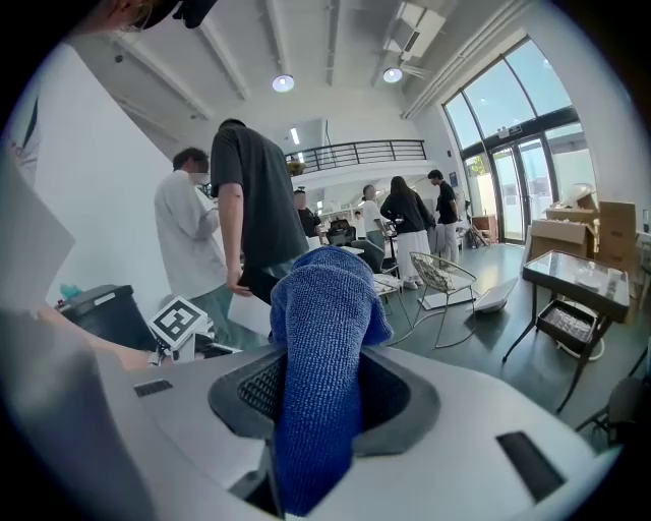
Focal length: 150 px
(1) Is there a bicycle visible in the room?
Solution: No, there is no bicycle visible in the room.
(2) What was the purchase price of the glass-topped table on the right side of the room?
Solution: The purchase price of the table cannot be determined from the photo.
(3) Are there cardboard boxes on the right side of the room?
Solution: Yes, there are cardboard boxes on the right side of the room.
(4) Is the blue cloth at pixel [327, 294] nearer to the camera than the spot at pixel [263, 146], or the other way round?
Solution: the blue cloth at pixel [327, 294]
